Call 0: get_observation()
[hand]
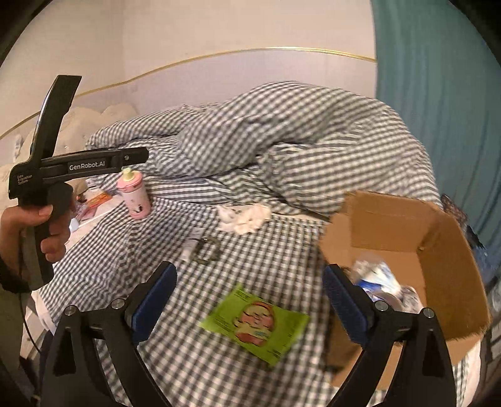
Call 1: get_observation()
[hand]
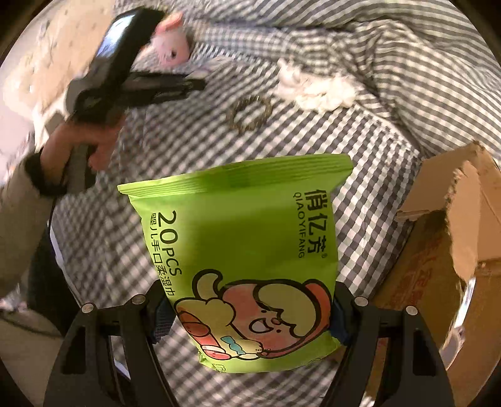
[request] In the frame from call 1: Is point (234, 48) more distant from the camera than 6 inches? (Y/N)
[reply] Y
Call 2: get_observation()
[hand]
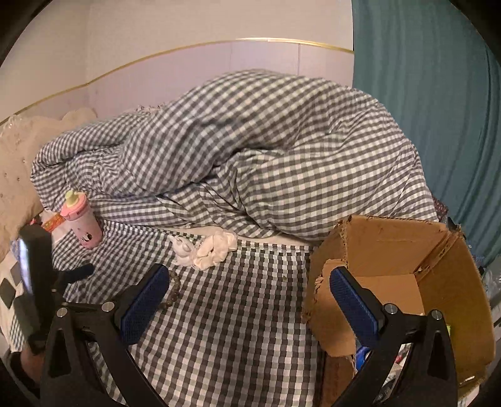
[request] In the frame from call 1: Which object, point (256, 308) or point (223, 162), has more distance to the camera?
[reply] point (223, 162)
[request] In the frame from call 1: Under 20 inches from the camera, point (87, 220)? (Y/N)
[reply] Y
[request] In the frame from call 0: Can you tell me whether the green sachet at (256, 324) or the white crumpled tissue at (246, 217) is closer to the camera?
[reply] the green sachet
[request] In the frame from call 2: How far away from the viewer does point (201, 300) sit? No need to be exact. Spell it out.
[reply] twelve inches
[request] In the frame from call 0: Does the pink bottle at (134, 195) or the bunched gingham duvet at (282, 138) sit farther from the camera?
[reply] the pink bottle
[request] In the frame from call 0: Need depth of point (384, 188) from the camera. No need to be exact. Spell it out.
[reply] fifteen inches
